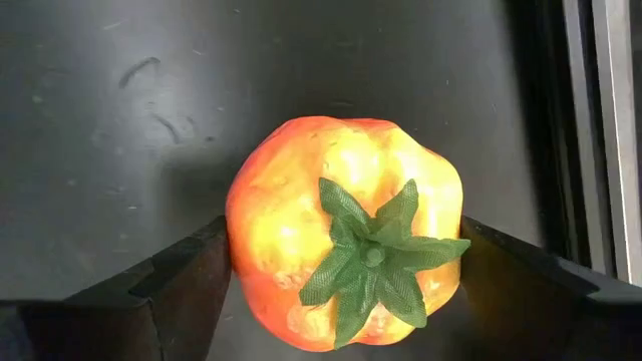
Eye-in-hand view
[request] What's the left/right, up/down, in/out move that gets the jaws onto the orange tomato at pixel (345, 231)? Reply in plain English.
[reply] About 4 millimetres left, 13 millimetres up and 19 millimetres back.
